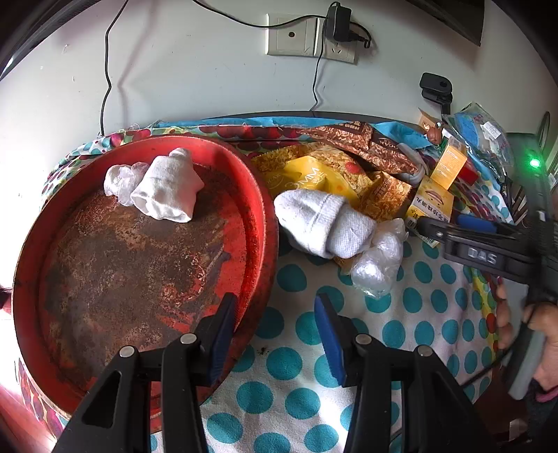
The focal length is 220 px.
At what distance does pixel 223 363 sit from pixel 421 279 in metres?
0.186

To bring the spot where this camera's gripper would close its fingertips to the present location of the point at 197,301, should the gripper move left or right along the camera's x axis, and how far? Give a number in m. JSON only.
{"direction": "left", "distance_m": 0.058}

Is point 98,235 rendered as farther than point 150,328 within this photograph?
Yes

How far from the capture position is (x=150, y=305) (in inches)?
5.72

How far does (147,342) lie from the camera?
12.8 centimetres

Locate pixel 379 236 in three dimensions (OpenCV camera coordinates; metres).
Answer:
(0.078, -0.003, 0.146)

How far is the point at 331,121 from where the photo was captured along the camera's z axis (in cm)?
32.2

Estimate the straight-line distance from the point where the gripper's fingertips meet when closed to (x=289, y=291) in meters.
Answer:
0.031

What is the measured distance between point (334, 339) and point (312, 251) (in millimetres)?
74

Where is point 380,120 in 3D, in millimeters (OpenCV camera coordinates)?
(239, -270, 385)

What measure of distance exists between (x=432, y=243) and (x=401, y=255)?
87mm

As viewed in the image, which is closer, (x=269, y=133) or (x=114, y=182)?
(x=114, y=182)

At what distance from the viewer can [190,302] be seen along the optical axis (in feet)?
0.491

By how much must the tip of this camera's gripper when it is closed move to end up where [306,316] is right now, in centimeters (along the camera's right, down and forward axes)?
(2.3, 2.1, 1.8)

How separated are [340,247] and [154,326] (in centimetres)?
15.0

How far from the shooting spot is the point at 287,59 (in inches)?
10.80

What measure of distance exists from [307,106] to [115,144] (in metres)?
0.360

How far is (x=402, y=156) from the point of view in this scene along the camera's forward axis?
0.165m

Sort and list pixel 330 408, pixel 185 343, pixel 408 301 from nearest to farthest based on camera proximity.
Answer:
pixel 185 343, pixel 330 408, pixel 408 301

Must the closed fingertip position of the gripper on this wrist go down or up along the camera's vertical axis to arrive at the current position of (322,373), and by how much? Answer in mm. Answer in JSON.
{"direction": "down", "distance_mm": 54}

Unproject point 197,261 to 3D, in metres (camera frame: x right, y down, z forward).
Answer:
(-0.064, 0.018, 0.170)

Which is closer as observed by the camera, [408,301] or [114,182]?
[408,301]

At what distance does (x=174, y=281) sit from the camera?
0.159 metres

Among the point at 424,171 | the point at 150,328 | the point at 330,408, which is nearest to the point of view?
the point at 330,408

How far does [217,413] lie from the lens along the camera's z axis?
0.105 m

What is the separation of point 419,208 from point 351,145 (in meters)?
0.094

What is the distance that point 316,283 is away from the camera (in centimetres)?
16.4
